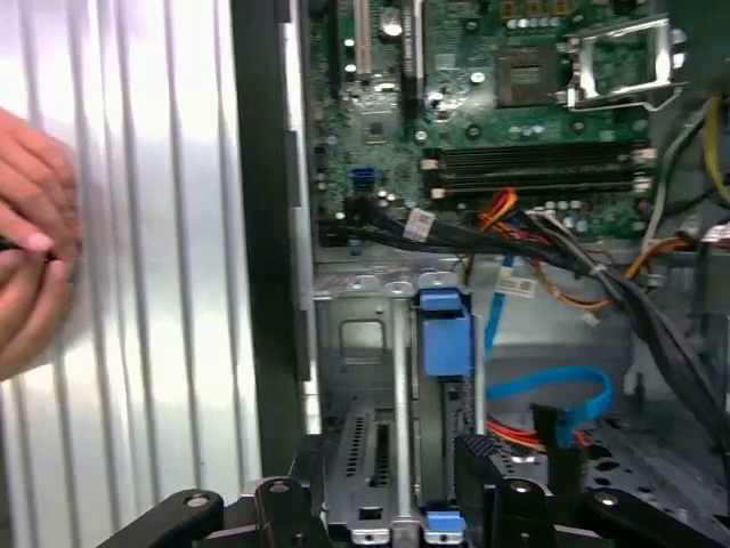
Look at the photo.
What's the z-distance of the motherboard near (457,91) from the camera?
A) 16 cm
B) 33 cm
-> B
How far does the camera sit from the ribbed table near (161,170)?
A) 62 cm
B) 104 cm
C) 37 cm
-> C
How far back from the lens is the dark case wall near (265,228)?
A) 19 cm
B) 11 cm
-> A
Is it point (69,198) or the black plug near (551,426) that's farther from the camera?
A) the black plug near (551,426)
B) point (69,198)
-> B
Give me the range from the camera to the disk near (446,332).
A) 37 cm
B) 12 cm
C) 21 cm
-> C
